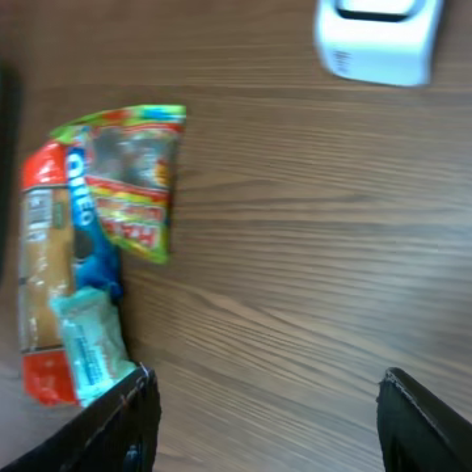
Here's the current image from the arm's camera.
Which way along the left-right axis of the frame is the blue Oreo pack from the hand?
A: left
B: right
A
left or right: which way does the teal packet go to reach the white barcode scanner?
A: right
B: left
A
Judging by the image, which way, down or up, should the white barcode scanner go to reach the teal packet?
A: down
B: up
A
